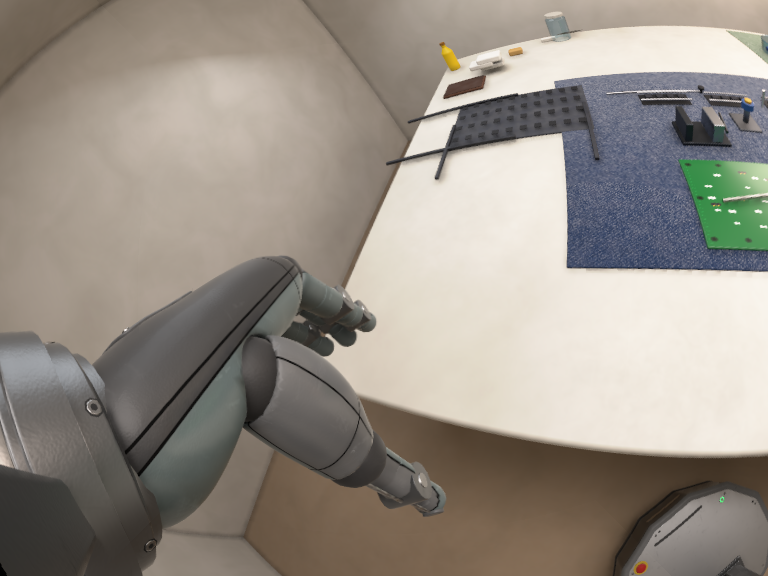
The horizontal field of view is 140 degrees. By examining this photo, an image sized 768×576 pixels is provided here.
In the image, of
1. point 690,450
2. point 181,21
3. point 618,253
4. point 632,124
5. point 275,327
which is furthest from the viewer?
point 181,21

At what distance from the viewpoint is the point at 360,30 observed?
1896 mm

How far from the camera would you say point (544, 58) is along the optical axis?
1119 mm

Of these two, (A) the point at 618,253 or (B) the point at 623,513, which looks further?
(B) the point at 623,513

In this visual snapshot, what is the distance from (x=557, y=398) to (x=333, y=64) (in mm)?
2619

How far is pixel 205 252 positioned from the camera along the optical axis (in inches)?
56.38

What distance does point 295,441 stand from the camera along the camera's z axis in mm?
83

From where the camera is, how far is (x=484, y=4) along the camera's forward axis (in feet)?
4.695

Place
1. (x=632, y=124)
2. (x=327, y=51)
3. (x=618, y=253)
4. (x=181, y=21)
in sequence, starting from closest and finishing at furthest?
(x=618, y=253) → (x=632, y=124) → (x=181, y=21) → (x=327, y=51)

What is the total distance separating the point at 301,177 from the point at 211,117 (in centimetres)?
71.2

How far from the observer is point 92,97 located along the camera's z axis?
82.0 cm

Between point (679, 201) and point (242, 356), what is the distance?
882mm

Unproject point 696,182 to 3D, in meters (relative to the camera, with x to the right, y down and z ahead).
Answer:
(0.776, -0.262, 0.468)

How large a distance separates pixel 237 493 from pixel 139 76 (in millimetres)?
2427

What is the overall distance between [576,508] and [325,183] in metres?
2.292

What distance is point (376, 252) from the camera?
3.258ft

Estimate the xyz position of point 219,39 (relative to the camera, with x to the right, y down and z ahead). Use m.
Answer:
(-0.998, -1.507, 1.292)

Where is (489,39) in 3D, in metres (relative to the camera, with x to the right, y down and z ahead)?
(0.759, -1.788, 1.669)

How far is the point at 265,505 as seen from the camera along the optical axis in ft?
5.049

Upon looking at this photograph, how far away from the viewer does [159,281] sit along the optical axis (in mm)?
1238

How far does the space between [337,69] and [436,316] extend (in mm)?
2314

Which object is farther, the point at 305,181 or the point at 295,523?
the point at 305,181

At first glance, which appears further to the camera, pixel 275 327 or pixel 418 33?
pixel 418 33
